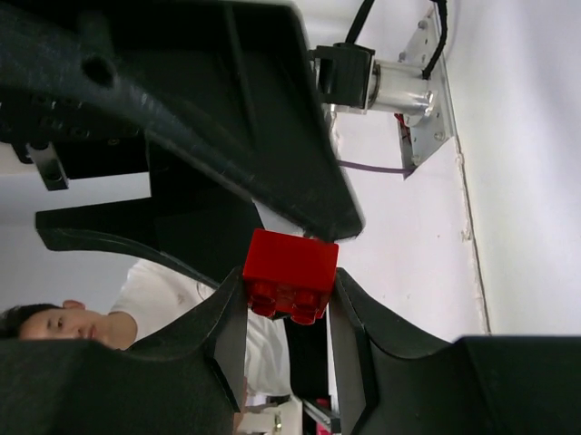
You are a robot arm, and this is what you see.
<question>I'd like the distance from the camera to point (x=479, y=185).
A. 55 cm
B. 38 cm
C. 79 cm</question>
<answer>B</answer>
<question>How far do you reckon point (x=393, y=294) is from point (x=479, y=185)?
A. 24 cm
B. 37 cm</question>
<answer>A</answer>
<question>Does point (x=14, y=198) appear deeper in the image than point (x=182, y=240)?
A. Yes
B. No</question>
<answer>A</answer>
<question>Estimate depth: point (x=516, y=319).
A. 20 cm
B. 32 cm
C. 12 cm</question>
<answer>B</answer>
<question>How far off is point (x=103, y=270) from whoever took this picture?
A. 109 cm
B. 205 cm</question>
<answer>B</answer>
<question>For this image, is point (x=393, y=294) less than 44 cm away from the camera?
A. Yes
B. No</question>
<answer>B</answer>
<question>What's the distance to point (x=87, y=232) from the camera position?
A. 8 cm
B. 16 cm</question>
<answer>B</answer>
